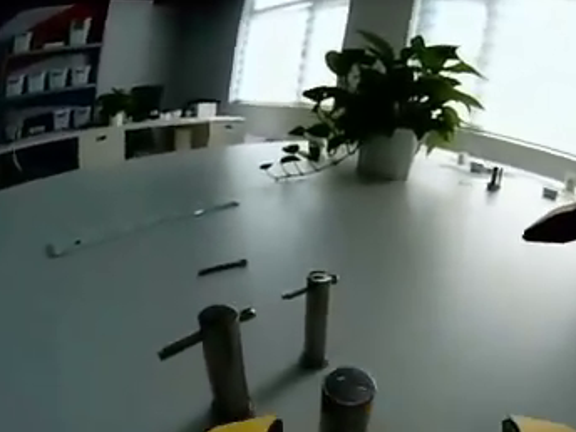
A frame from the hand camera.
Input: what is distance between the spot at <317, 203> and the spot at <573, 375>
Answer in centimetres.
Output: 44.5 centimetres
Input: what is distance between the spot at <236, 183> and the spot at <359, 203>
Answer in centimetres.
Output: 24.2 centimetres
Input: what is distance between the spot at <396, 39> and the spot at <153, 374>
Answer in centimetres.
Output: 290.2 centimetres
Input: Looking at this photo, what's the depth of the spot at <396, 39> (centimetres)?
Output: 250.7 centimetres
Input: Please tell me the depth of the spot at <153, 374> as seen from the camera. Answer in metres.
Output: 0.198 metres
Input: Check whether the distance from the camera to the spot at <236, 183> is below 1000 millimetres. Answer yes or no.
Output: Yes
